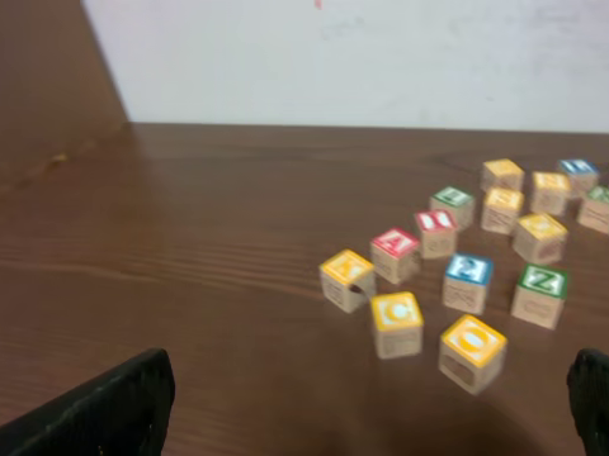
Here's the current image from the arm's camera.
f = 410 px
Tell me, which is farther from the gripper's fingertips: the green block at (546, 280) or the yellow cube at (396, 310)? The green block
State whether the fingertips appear to the right or left of the yellow block at (470, 337) in the image. Left
